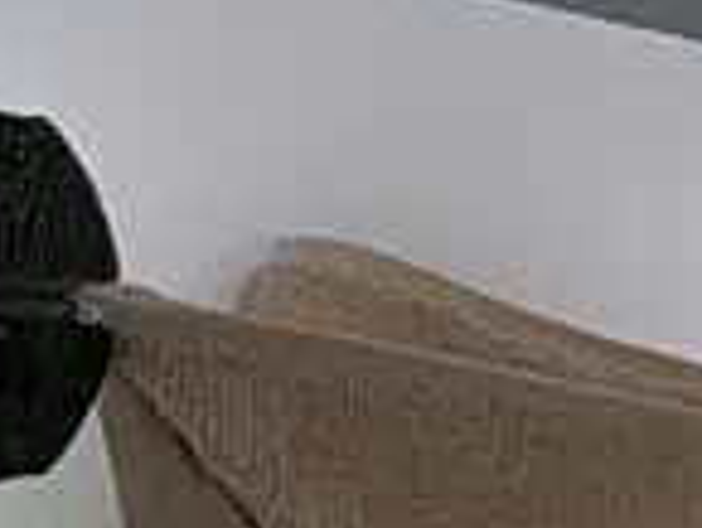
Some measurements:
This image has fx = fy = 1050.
### How far do you reckon the surface at (205, 293) is from the surface at (486, 181)?
A. 0.10 metres B. 0.07 metres
A. 0.10 metres

### closest to cam between the surface at (21, 16) and the surface at (205, 293)?
A. the surface at (205, 293) B. the surface at (21, 16)
A. the surface at (205, 293)

### please estimate depth for the surface at (568, 2)
A. 2.53 metres B. 1.60 metres
B. 1.60 metres

### Less than 0.6 metres from the camera: is that where the surface at (259, 234) is?
A. Yes B. No
A. Yes

